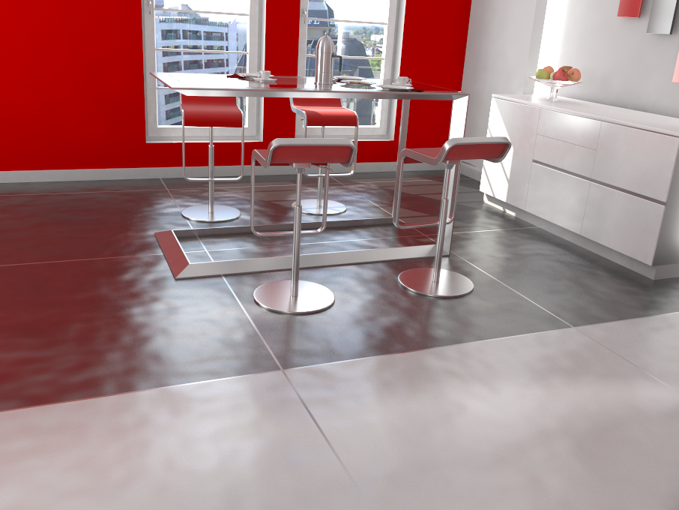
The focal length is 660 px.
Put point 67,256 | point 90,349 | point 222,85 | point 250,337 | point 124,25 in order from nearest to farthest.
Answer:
1. point 90,349
2. point 250,337
3. point 222,85
4. point 67,256
5. point 124,25

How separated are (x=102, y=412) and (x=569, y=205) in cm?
337

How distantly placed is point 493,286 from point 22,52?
384cm

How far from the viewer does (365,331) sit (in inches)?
122

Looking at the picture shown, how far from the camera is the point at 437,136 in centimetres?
654

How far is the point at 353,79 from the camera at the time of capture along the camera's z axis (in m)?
4.15

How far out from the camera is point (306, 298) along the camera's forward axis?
3.38 m

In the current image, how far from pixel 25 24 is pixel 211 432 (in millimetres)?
3957

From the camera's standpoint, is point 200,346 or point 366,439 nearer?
point 366,439

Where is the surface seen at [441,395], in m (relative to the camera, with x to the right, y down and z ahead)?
(0.40, 0.55, 2.60)

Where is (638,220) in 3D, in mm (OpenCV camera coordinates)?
(1800, -210, 3995)

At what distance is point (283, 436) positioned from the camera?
7.49 ft

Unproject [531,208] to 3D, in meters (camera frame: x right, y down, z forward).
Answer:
(1.42, -0.35, 4.90)

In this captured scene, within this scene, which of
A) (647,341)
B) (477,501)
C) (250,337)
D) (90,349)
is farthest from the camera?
(647,341)

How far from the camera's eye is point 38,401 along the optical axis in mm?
2385

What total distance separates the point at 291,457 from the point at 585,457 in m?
1.00

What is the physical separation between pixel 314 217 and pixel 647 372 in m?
2.56

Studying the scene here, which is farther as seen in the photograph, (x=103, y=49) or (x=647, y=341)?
(x=103, y=49)

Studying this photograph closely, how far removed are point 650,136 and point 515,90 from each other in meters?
1.99

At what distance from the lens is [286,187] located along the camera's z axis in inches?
221

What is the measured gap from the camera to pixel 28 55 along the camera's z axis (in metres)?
4.96

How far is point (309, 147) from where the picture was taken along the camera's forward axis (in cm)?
295

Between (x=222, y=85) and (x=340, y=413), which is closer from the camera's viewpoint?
(x=340, y=413)
